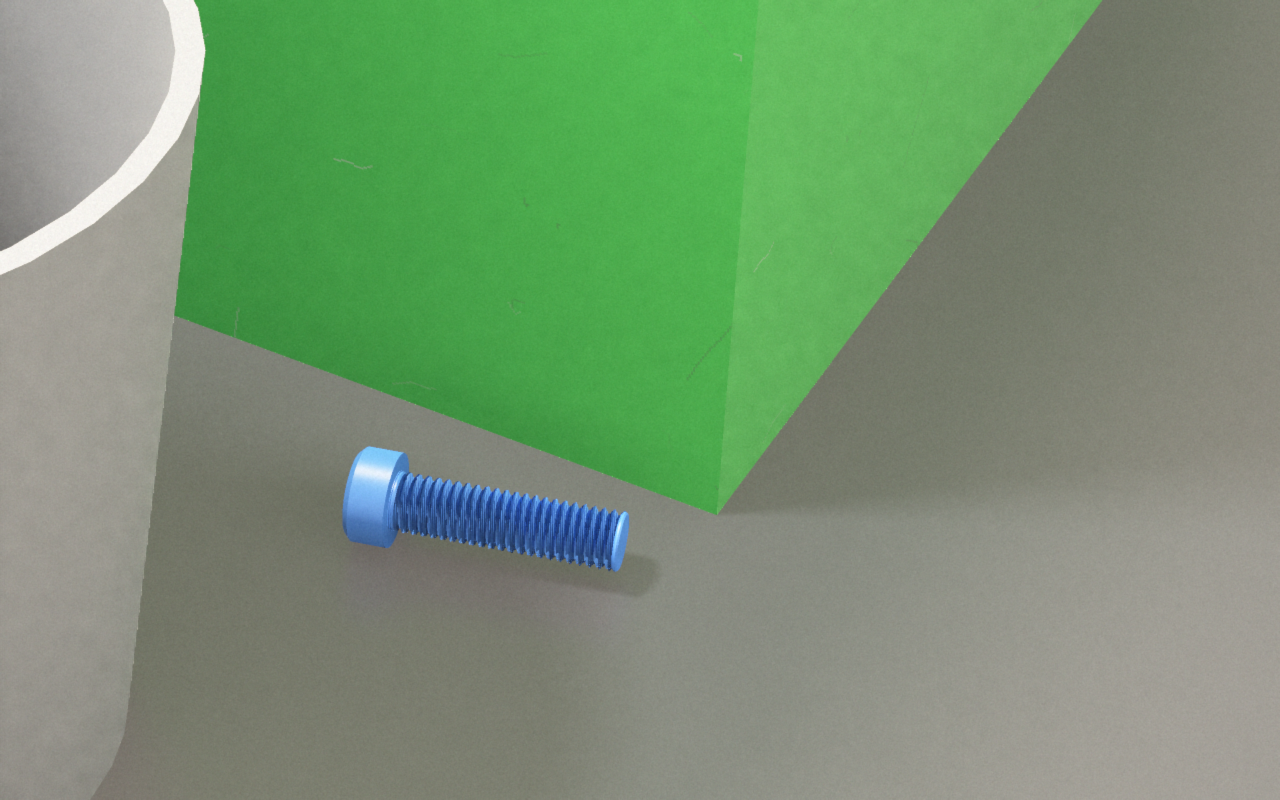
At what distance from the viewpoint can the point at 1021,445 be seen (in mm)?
403

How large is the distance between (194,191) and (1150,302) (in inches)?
5.43

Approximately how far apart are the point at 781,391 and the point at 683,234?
4.1 cm

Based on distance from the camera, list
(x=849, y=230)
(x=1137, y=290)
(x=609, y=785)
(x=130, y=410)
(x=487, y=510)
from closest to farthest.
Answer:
(x=130, y=410) → (x=609, y=785) → (x=487, y=510) → (x=849, y=230) → (x=1137, y=290)

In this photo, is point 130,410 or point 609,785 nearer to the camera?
point 130,410

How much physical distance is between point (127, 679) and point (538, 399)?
74 mm

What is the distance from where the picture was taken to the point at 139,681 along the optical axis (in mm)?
361

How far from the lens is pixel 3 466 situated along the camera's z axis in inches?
11.39

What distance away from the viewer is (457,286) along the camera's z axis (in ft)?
1.27

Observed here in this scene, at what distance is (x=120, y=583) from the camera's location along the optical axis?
1.068ft

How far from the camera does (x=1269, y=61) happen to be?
0.48 meters

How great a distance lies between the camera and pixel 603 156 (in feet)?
1.19

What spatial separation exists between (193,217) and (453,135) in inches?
1.93

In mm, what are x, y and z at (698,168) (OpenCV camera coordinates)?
(7, -28, 357)

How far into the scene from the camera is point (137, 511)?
12.67 inches

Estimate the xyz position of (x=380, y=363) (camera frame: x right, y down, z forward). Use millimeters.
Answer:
(-35, -5, 403)

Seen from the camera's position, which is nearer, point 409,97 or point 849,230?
point 409,97

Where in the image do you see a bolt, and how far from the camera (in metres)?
[473,515], 0.374 metres
